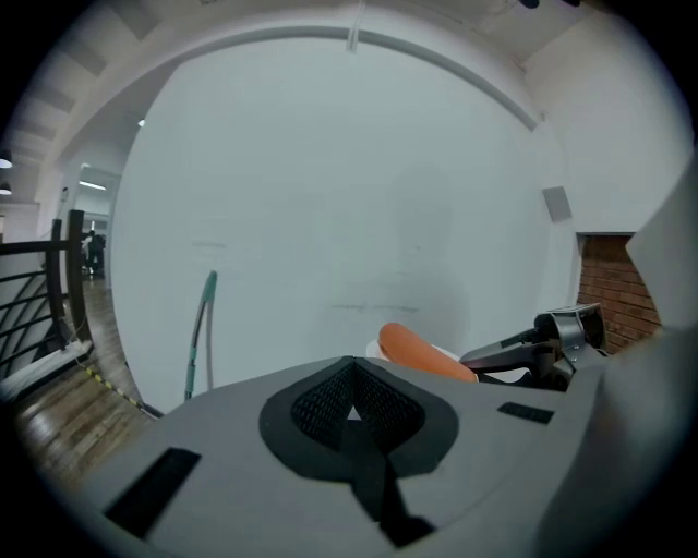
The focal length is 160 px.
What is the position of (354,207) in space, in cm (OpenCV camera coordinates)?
(1.5, -20.1, 45.3)

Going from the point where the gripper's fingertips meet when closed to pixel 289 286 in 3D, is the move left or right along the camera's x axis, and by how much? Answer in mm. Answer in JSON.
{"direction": "left", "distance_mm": 181}

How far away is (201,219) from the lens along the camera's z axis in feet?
1.28

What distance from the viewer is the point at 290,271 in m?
0.45

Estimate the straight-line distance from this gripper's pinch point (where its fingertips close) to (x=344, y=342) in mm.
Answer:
423

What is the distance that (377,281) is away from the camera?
1.615 feet

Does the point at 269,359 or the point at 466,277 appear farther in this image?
the point at 466,277

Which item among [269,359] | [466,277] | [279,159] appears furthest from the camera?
[466,277]

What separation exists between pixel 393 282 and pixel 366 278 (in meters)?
0.09

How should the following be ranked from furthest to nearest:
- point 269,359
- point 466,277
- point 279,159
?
point 466,277, point 269,359, point 279,159

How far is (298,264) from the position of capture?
45.3cm

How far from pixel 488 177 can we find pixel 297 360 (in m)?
1.01

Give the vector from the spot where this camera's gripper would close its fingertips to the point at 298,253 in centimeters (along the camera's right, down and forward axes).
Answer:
(-15.2, -12.1, 33.9)

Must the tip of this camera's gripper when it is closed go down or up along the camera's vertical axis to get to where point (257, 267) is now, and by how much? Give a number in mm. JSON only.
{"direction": "up", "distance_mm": 81}

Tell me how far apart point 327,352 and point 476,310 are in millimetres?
601

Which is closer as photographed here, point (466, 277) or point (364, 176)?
point (364, 176)

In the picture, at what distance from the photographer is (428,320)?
0.54 m

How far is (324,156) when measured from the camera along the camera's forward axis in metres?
0.42

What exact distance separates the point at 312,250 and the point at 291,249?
5.9 centimetres

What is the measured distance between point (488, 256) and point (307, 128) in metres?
0.80

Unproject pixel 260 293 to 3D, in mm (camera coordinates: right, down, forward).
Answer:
(-262, 48, 447)

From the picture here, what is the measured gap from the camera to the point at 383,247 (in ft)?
1.58

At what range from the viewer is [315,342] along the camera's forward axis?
49.0cm

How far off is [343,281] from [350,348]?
0.22 meters

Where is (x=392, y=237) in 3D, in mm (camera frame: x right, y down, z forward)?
(127, -122, 480)

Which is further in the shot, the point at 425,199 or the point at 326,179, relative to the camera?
the point at 425,199

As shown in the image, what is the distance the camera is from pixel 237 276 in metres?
0.43
